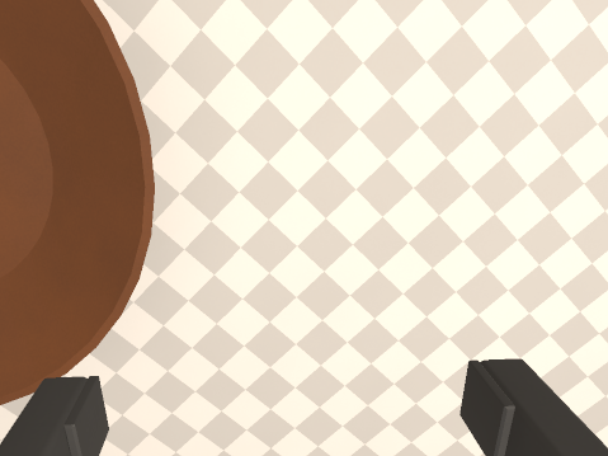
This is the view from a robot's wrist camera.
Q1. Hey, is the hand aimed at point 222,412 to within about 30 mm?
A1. No.

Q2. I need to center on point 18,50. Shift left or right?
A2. left

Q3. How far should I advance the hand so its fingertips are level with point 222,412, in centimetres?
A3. 6.9

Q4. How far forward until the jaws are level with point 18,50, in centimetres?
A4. 6.6

